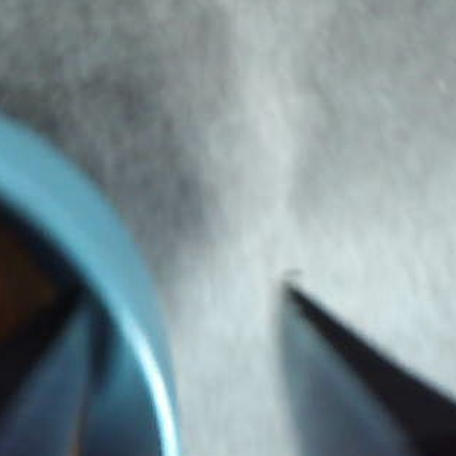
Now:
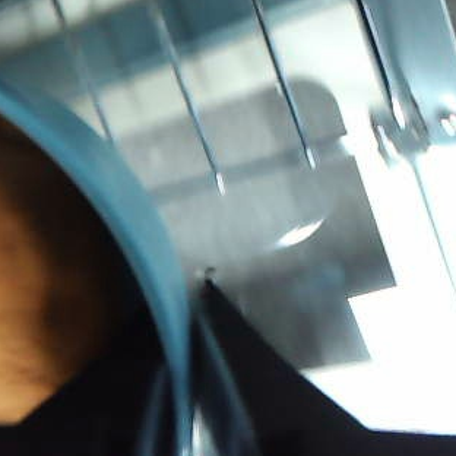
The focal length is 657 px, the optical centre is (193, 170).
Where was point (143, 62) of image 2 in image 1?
out of view
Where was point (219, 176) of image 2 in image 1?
out of view
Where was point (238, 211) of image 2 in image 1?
out of view
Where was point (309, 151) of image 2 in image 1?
out of view
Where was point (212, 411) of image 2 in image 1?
on the gripper
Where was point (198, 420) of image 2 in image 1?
moved
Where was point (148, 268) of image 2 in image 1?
moved
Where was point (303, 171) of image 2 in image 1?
out of view
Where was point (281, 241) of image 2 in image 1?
out of view
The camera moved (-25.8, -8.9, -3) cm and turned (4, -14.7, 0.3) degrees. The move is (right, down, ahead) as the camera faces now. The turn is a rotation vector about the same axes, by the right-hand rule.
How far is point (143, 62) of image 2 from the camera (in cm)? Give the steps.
In image 1: out of view, so can't triangulate
Estimated depth ≈ 22.5 cm
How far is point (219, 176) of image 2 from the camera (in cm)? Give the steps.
In image 1: out of view, so can't triangulate
Estimated depth ≈ 25.0 cm
